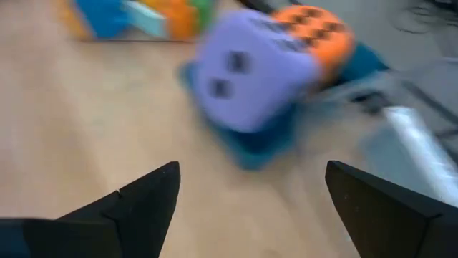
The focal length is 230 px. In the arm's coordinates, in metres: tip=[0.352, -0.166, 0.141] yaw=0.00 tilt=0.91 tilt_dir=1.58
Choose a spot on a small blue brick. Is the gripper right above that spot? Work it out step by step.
Small blue brick: pixel (148, 21)
Where the gripper would land: (242, 222)
Gap right in the image ≈ -0.126 m
Gap up in the image ≈ 0.254 m
Image right, in the arm's axes = (cos(yaw), sin(yaw)) = (cos(0.00), sin(0.00)) = (1.000, 0.000)
Image up, in the arm's axes = (-sin(yaw), cos(yaw)) = (0.000, 1.000)
Move = gap right × image right + gap up × image up = -0.126 × (1.000, 0.000) + 0.254 × (0.000, 1.000) = (-0.126, 0.254) m
New position = tip + move = (0.352, -0.166) + (-0.126, 0.254) = (0.226, 0.088) m
Distance to move = √((-0.126)² + 0.254²) = 0.284 m
Lined up (within 0.02 m)? 0.284 ≥ 0.02, so no
